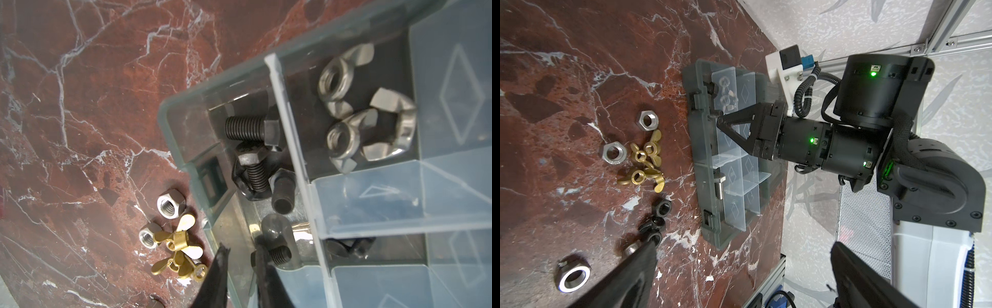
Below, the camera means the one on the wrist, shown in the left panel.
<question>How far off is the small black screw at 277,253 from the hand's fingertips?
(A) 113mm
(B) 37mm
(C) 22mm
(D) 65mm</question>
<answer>D</answer>
